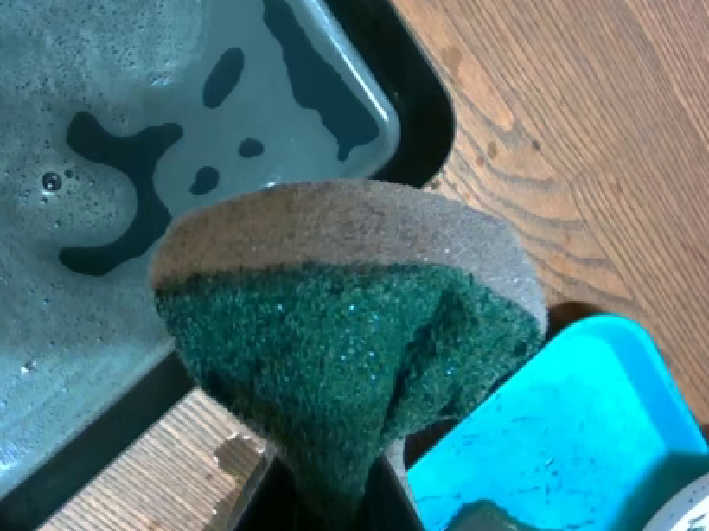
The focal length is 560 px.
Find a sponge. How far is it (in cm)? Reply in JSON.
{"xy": [350, 300], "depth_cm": 7.0}
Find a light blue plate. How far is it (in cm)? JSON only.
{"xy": [576, 450], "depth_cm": 32.4}
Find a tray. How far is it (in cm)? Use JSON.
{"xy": [35, 102], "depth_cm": 20.5}
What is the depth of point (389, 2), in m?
0.203
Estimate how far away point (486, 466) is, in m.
0.305
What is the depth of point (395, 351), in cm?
7.4
